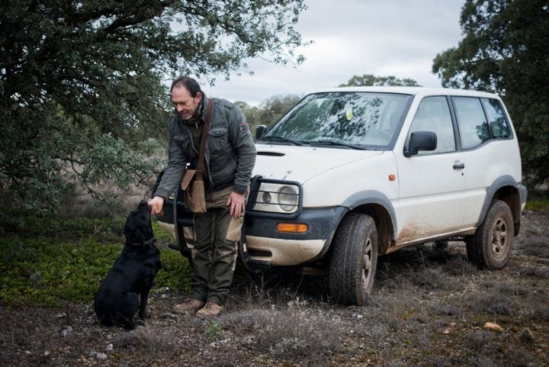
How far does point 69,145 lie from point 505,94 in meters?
11.2

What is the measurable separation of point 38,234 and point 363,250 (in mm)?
5203

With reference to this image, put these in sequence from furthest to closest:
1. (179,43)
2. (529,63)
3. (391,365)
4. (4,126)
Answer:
(529,63), (179,43), (4,126), (391,365)

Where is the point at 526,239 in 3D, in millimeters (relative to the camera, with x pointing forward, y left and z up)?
(10203, -3859, -852)

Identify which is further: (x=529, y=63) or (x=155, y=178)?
(x=529, y=63)

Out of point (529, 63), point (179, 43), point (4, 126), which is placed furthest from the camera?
point (529, 63)

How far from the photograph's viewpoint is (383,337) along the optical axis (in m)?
5.23

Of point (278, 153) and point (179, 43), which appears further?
point (179, 43)

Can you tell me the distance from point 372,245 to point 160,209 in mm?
2019

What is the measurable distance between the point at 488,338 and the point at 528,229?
269 inches

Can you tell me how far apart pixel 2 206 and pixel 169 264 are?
403 centimetres

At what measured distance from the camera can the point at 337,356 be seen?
477 cm

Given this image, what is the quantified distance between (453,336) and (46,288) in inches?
150

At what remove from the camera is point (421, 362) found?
185 inches

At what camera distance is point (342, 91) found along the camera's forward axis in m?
7.27

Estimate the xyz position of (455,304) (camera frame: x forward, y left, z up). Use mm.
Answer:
(6293, -1711, -1145)

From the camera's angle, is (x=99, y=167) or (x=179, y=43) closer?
(x=99, y=167)

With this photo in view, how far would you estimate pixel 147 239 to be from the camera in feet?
17.4

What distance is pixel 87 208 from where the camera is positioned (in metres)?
11.3

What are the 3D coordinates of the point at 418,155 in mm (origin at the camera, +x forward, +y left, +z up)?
(6617, -1428, 280)

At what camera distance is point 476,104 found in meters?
7.93

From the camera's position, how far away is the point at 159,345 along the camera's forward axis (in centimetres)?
480

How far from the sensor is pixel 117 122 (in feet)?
28.5
